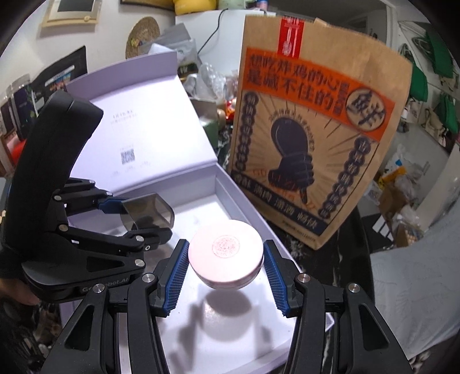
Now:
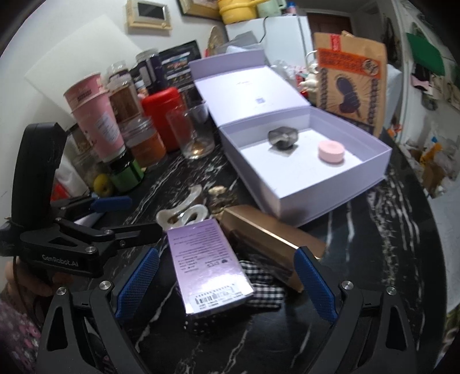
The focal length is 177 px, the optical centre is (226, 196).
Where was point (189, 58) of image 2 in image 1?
[72, 75]
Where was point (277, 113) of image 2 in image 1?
[147, 185]
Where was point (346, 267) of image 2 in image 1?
out of view
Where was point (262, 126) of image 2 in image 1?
hidden
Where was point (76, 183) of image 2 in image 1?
out of view
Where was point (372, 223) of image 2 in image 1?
out of view
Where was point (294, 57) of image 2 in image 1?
hidden
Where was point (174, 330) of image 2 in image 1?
out of view
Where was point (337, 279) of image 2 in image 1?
on the gripper
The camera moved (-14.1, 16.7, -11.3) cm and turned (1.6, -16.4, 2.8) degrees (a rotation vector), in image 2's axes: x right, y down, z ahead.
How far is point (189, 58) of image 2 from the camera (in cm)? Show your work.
Same point in image 1: (72, 75)
Lens distortion: too large to triangulate
Depth by eye ≈ 37.4 cm
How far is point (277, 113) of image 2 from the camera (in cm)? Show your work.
Same point in image 1: (147, 185)
Lens distortion: too large to triangulate
Depth by eye ≈ 32.9 cm
